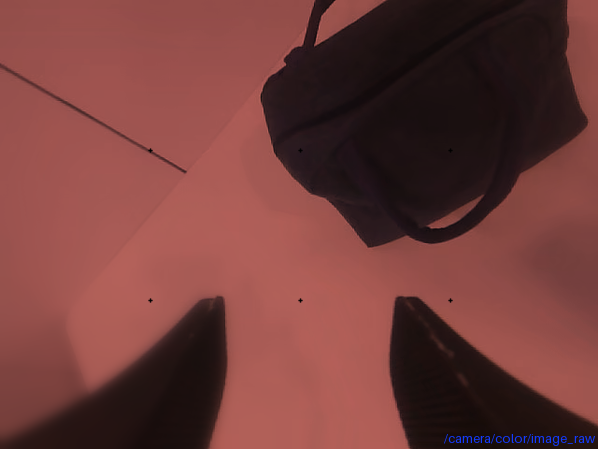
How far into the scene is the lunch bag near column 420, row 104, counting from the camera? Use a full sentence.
The depth of the lunch bag near column 420, row 104 is 32.7 cm.
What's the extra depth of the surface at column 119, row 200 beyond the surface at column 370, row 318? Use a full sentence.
The front-to-back separation from the surface at column 370, row 318 back to the surface at column 119, row 200 is 22.3 cm.
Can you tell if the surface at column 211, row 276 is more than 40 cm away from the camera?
Yes.
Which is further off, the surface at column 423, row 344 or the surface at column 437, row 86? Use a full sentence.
Given the surface at column 423, row 344 and the surface at column 437, row 86, the farther one from the lens is the surface at column 437, row 86.
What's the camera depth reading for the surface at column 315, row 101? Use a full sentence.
The depth of the surface at column 315, row 101 is 36.0 cm.
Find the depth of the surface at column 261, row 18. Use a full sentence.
The depth of the surface at column 261, row 18 is 60.4 cm.
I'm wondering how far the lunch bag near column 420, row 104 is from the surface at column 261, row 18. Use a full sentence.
The segment joining the surface at column 261, row 18 and the lunch bag near column 420, row 104 has a length of 35.5 cm.
